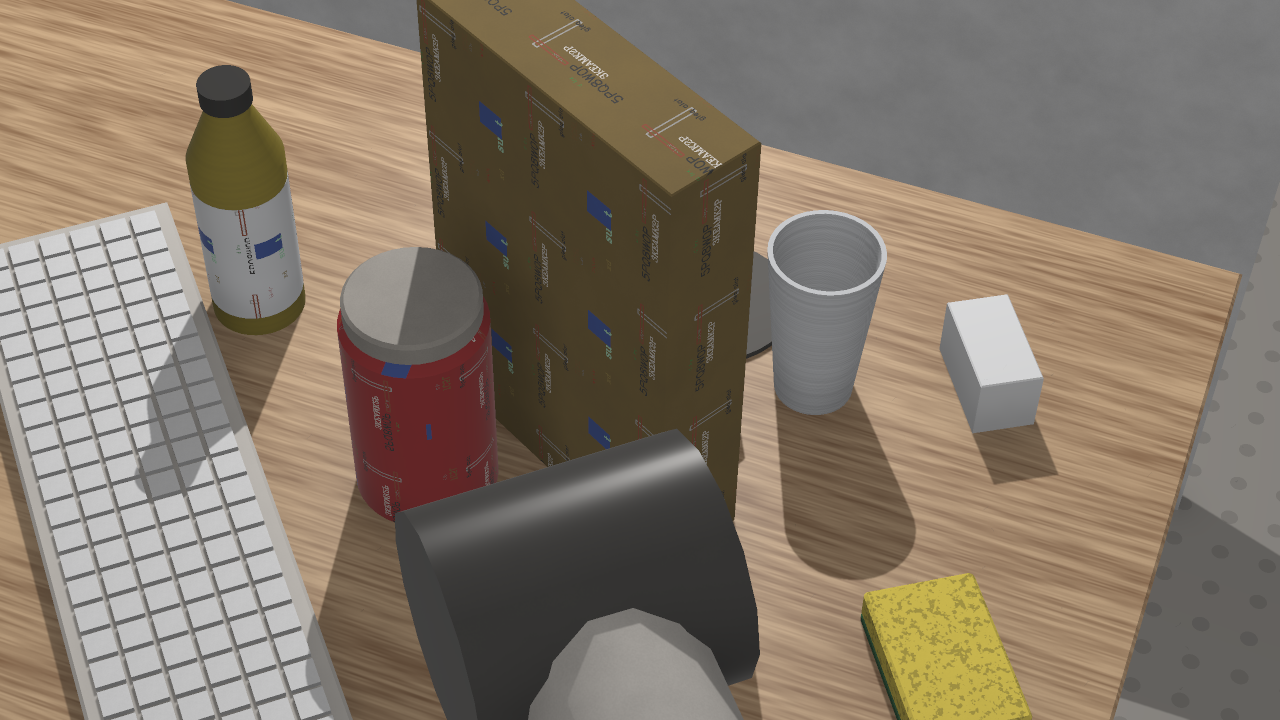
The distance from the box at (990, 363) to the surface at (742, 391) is 0.19 m.
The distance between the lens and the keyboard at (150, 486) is 1.26 m.
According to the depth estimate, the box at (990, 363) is 1.30 m from the camera.
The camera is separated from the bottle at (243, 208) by 1.29 m.
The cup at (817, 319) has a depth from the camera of 1.26 m.
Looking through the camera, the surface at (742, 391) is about 1.19 m away.
